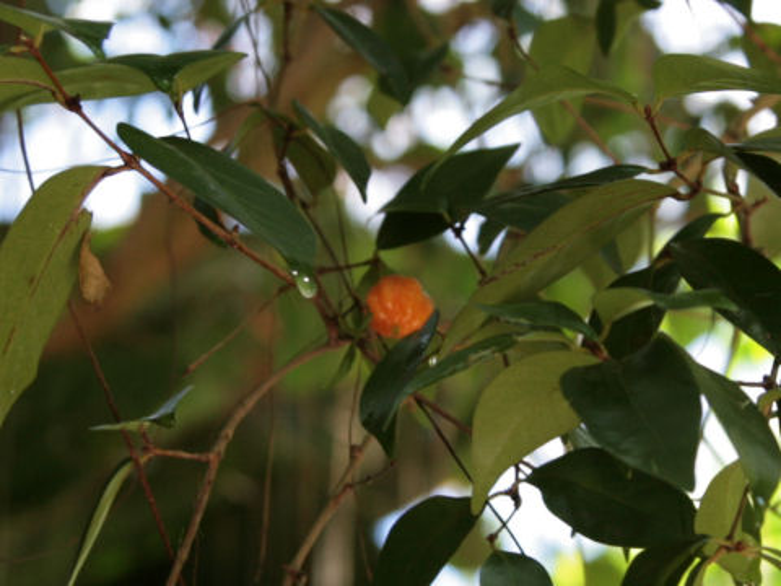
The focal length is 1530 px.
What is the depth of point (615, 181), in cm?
46.0
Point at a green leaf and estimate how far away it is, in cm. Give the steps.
Position in the image: (558, 246)
Edge pixels: (445, 342), (650, 181)
Size in the image = √((650 − 445)² + (342 − 181)²) = 261 px
True size ≈ 8.0 cm
Depth = focal length × true size ÷ size in the image = 1530 × 8.0 ÷ 261 = 46.9 cm
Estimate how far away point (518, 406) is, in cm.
43.6
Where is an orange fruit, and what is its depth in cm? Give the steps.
Position in the image: (397, 306)
Edge pixels: (371, 311), (430, 300)
Size in the image = √((430 − 371)² + (311 − 300)²) = 60 px
True size ≈ 2.2 cm
Depth = focal length × true size ÷ size in the image = 1530 × 2.2 ÷ 60 = 56.1 cm
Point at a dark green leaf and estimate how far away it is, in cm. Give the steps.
Position in the image: (230, 191)
Edge pixels: (119, 124), (314, 246)
Size in the image = √((314 − 119)² + (246 − 124)²) = 230 px
True size ≈ 6.5 cm
Depth = focal length × true size ÷ size in the image = 1530 × 6.5 ÷ 230 = 43.2 cm
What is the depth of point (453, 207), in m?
0.543
